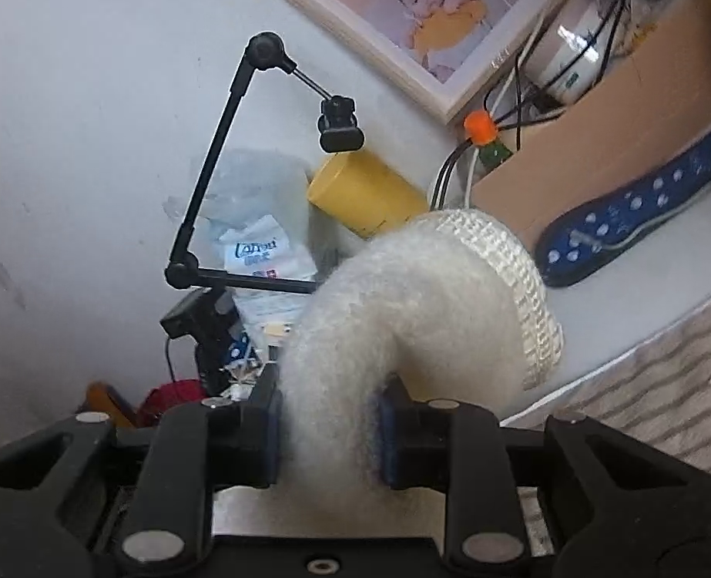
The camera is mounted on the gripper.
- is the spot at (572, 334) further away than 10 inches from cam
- yes
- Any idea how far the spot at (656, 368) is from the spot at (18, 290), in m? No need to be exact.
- 1.04 metres
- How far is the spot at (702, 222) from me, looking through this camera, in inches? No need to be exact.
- 14 inches
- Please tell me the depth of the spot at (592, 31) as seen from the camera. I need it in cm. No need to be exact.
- 39 centimetres
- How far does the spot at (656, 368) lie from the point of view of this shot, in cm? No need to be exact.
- 32 centimetres
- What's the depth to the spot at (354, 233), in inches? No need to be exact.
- 25 inches
